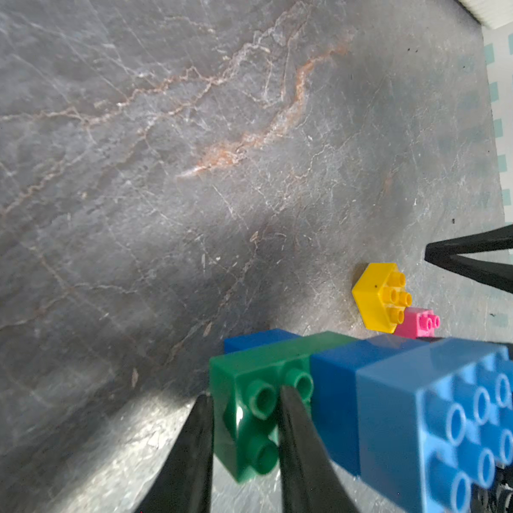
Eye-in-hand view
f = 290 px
[request] Work out how the tool tip must move in its own frame to touch the green brick at x=254, y=400.
[reply] 0 centimetres right; 1 centimetre up; 0 centimetres back.
[request] I need to center on the light blue brick at x=440, y=422. Shift left or right?
A) left B) right
[reply] B)
